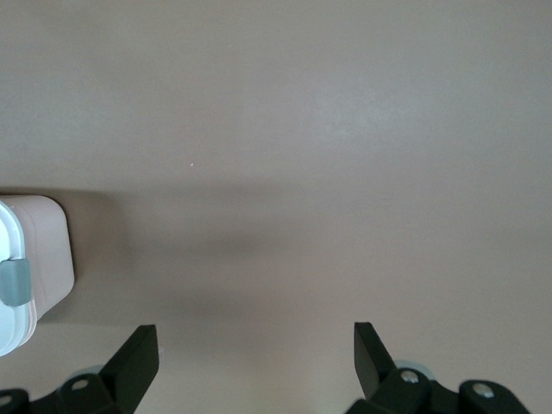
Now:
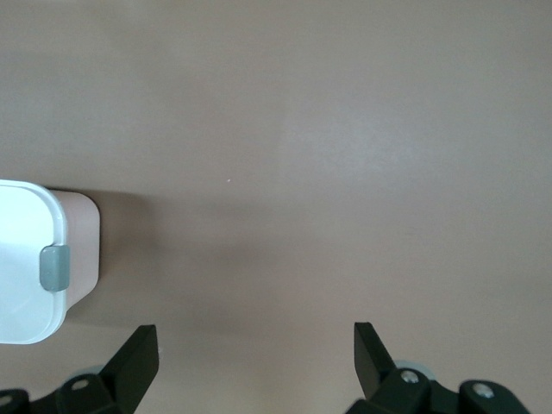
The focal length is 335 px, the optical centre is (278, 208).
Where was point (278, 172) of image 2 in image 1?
[241, 149]
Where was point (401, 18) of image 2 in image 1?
out of view
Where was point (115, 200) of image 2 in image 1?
[79, 198]
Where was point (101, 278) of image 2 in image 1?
[77, 278]
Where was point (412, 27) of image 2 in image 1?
out of view
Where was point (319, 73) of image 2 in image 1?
[272, 38]
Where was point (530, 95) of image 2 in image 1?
[502, 35]
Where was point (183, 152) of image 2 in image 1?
[140, 140]
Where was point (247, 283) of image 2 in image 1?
[226, 267]
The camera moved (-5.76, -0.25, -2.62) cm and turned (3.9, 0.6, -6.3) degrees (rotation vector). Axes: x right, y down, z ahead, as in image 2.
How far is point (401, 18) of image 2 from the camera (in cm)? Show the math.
Match in image 1: out of view, so can't triangulate
Depth by eye: about 54.9 cm
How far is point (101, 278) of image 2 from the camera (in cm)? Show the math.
Match in image 1: (77, 278)
Lens distortion: small
With the camera's turn undone = (77, 278) rotated by (-3.9, -0.6, 6.3) degrees = (61, 279)
Parallax in x = 61 - 101 = -40 px
Pixels from centre = 61 - 278 = -217 px
Depth = (focal length * move right - pixels from centre * move ahead) / parallax = (335 * (-5.76) - (-217) * (-2.62)) / (-40) = (-1929.6 - 568.54) / (-40) = -2498.14 / (-40) = 62.5 cm
